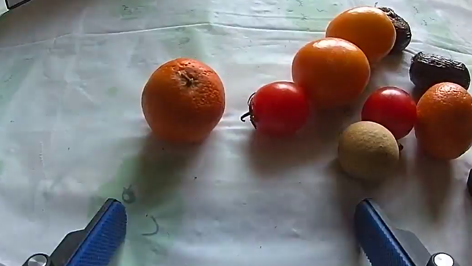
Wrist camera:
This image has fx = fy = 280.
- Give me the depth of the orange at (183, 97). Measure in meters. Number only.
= 0.115
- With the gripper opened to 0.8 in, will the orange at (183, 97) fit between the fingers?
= no
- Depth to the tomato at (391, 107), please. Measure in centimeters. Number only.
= 11.9
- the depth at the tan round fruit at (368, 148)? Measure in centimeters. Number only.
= 10.7
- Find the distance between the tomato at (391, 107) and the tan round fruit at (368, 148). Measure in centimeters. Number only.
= 2.8
